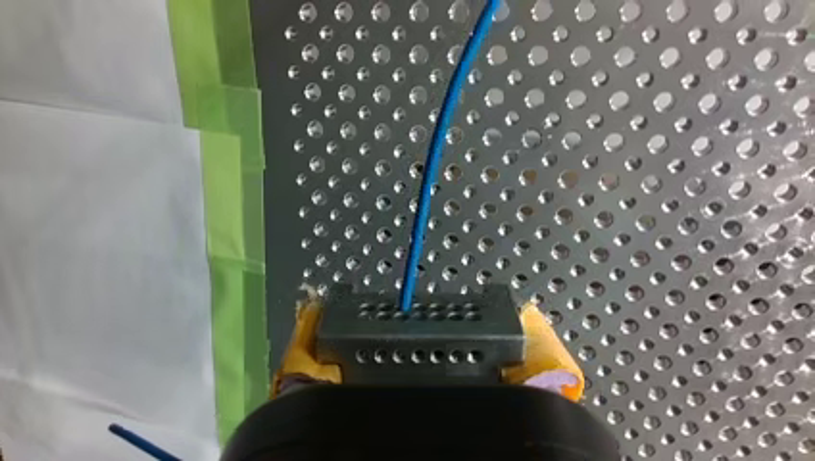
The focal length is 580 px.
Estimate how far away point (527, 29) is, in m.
0.28
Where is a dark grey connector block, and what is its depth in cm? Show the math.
Pixel: (419, 319)
Opposite edges: (318, 334), (521, 334)
Span in pixels = 521 - 318 = 203 px
Actual span: about 4.4 cm
Depth = focal length * actual span / span in pixels = 580 * 4.4 / 203 = 12.6 cm
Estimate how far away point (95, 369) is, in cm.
46.2
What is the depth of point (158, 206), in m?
0.38
